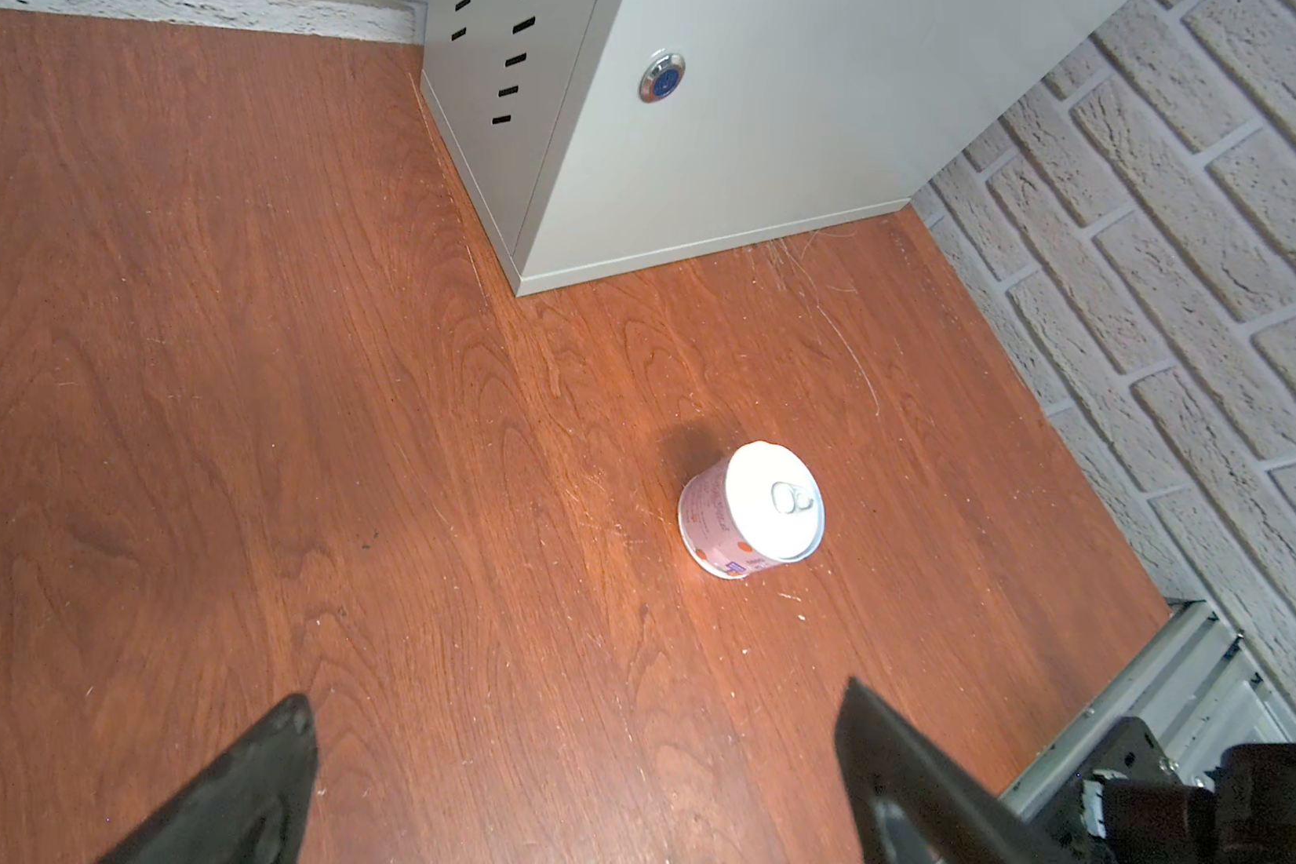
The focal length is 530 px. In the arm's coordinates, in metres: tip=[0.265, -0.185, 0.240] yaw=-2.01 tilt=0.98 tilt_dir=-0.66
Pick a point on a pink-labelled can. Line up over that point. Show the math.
Pink-labelled can: at (751, 505)
Spot straight below the gripper: (442, 713)
Offset right in the image ≈ 0.175 m
Offset up in the image ≈ 0.108 m
Image right, in the arm's axes = (cos(yaw), sin(yaw)) = (cos(-2.01), sin(-2.01)) = (-0.425, -0.905)
Image up, in the arm's axes = (-sin(yaw), cos(yaw)) = (0.905, -0.425)
Move = offset right · image right + offset up · image up = 0.175 · (-0.425, -0.905) + 0.108 · (0.905, -0.425) = (0.023, -0.204) m
Goal = tip + move = (0.265, -0.185) + (0.023, -0.204) = (0.288, -0.389) m
Length of the move = √(0.023² + (-0.204)²) = 0.205 m
Lined up to begin with (within 0.02 m)? 0.205 ≥ 0.02, so no
